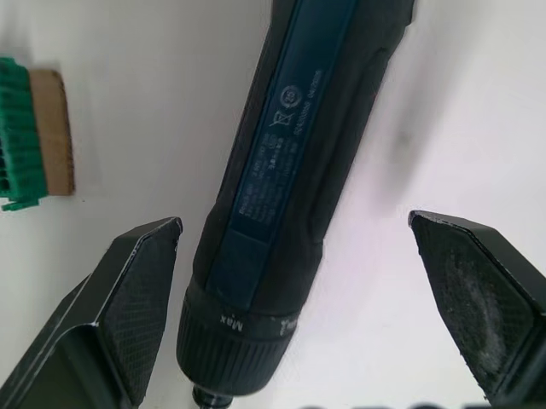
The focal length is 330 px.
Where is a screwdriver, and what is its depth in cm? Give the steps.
Position in the image: (281, 170)
Edges: (224, 173), (333, 214)
Size in the image = sqrt((333 - 224)^2 + (214 - 173)^2) = 116 px
Physical size ≈ 3.3 cm
Depth = focal length * physical size / size in the image = 330 * 3.3 / 116 = 9.4 cm
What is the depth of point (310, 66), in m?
0.082
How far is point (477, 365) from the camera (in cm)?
7.1
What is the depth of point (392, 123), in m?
0.109
